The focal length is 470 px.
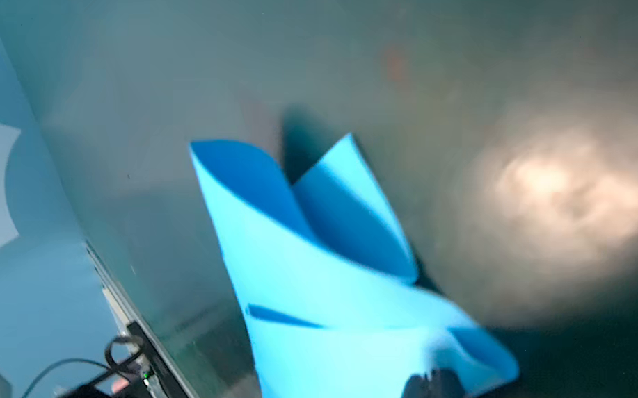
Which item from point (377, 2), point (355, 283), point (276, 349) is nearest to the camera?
point (377, 2)

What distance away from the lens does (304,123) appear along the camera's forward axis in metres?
0.103

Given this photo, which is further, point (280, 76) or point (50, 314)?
point (50, 314)

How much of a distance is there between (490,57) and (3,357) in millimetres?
845

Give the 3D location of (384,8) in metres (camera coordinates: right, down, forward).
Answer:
(0.010, -0.027, 0.068)

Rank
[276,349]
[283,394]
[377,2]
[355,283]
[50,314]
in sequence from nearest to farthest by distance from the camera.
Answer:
[377,2], [355,283], [276,349], [283,394], [50,314]

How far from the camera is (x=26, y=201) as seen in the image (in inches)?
28.09

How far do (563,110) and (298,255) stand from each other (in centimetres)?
6.6

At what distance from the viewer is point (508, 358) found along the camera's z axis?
7.7 centimetres

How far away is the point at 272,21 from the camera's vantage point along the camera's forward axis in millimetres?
95

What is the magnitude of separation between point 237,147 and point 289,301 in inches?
1.48

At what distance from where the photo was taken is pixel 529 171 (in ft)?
0.190

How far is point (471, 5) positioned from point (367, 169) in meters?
0.040

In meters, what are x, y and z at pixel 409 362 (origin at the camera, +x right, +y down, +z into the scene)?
(0.020, 0.031, 0.100)

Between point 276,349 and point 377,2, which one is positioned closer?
point 377,2

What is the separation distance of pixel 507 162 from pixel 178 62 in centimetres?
11.9

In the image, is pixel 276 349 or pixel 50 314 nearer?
pixel 276 349

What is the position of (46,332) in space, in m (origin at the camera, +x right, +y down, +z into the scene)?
(-0.360, 0.164, 0.778)

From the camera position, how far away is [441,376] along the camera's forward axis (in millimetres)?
89

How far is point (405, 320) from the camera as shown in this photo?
9.3cm

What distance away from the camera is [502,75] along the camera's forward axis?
0.055 meters

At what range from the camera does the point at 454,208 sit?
0.240 feet

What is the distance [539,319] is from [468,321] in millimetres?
16
